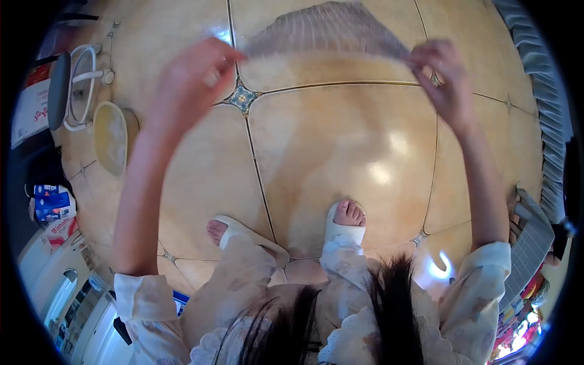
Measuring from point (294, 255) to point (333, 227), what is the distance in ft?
0.58

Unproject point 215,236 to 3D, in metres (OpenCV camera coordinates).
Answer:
(-0.228, 0.156, 0.512)

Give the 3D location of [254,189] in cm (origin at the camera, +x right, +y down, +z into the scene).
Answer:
(-10.1, 1.4, 49.7)

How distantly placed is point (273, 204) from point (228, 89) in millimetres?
322

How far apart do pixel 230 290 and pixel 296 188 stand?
30.0 centimetres

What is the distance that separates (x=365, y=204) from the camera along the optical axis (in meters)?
0.49

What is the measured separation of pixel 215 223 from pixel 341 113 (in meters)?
0.45

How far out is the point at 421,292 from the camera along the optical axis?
0.17 meters

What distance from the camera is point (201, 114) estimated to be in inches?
7.32

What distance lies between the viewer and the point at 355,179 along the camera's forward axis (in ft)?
1.56

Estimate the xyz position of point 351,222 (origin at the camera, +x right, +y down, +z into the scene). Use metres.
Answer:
(0.156, 0.101, 0.470)

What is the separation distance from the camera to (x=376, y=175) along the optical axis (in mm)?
466

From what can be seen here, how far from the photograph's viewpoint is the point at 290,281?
0.64m

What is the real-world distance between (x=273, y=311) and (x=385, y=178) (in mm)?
433

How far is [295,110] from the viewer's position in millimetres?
401

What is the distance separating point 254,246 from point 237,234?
5.6cm

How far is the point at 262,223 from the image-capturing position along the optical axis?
1.756ft

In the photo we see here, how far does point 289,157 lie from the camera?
0.45m
